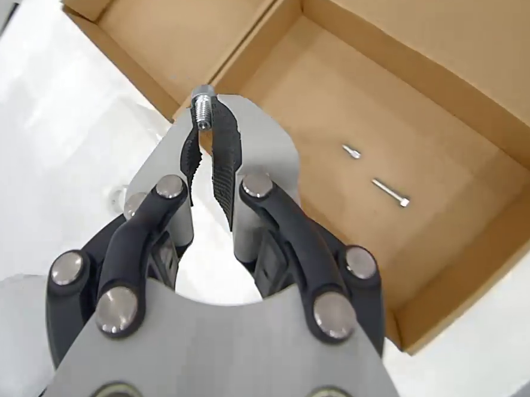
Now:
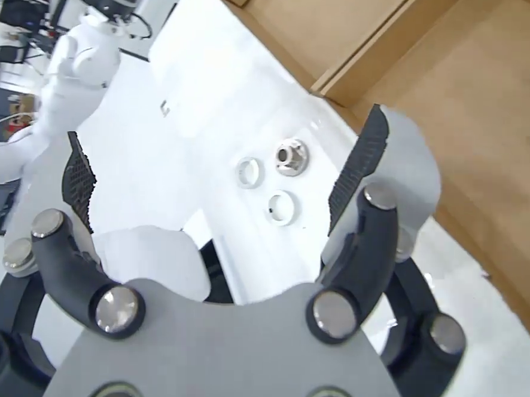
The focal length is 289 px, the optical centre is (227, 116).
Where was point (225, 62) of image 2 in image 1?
[82, 82]
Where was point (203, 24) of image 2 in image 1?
[51, 36]
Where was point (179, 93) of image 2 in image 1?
[29, 117]
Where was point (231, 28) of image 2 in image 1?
[84, 44]
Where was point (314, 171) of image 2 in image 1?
hidden
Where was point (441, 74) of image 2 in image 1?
[280, 96]
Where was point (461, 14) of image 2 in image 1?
[291, 43]
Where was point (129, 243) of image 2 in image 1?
out of view
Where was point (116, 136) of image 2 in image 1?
out of view
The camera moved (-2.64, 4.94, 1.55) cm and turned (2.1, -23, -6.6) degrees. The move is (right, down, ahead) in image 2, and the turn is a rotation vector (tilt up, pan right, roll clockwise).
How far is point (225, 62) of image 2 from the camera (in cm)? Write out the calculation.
Match in image 1: (82, 82)
Lens distortion: small
Without the rotation = (82, 82) rotated by (-2.1, 23, 6.6) degrees = (212, 87)
Shift in y = 87 - 62 = 25 px
Pixels from centre = 87 - 116 = -29 px
Depth = (focal length × move down - pixels from centre × move ahead) / shift = (289 × 4.94 - (-29) × 1.55) / 25 = (1427.66 - (-44.95)) / 25 = 1472.61 / 25 = 58.9 cm
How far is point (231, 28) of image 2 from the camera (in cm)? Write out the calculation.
Match in image 1: (84, 44)
Lens distortion: small
Without the rotation = (84, 44) rotated by (-2.1, 23, 6.6) degrees = (218, 54)
Shift in y = 54 - 28 = 26 px
Pixels from centre = 54 - 116 = -62 px
Depth = (focal length × move down - pixels from centre × move ahead) / shift = (289 × 4.94 - (-62) × 1.55) / 26 = (1427.66 - (-96.1)) / 26 = 1523.76 / 26 = 58.6 cm
